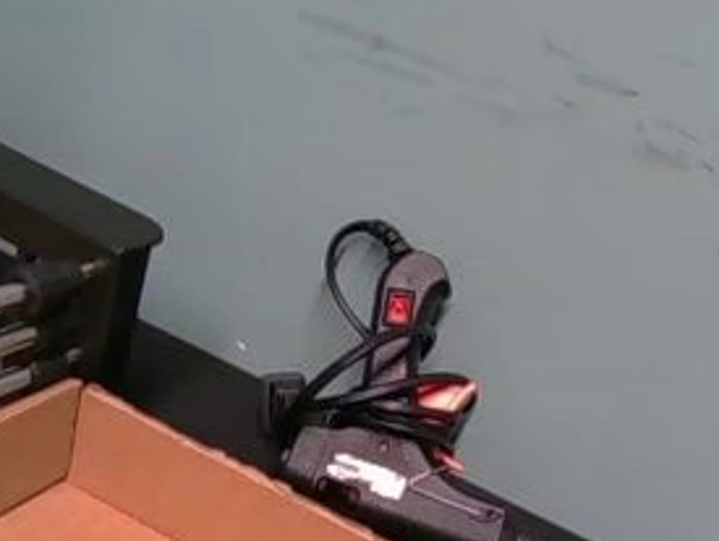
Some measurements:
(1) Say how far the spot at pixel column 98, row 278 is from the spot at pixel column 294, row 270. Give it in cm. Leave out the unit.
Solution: 11.7
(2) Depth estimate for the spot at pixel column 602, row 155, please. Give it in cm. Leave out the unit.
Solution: 38.1
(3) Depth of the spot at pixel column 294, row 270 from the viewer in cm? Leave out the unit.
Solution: 45.9
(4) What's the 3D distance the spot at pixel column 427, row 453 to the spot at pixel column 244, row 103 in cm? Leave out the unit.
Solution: 16.6
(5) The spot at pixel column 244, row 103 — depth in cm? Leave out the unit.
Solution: 45.2
